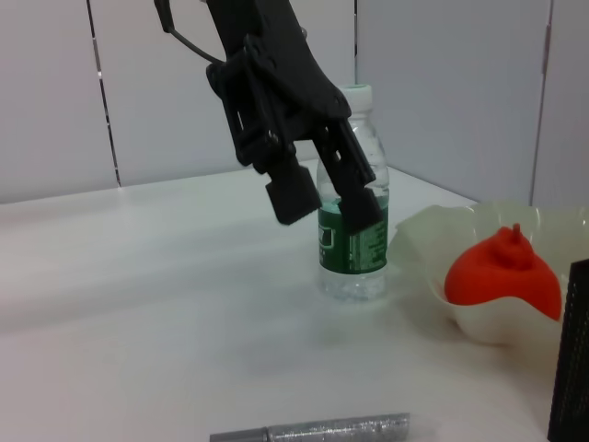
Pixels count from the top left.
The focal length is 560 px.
The actual distance between the bottle at 354,253 and pixel 77,289 is close to 26.1 centimeters.
In this image, the depth of pixel 144,363 is roughly 40.4 centimeters.
Of pixel 498,343 and pixel 77,289, the more distant from the viewpoint is pixel 77,289.
The image puts the bottle at 354,253 at a depth of 45.4 centimeters.
The 3D distance between pixel 144,363 and pixel 383,352 comes to 17.2 centimeters.
Along the camera's viewing axis, pixel 320,330 is 43.8 centimeters out.
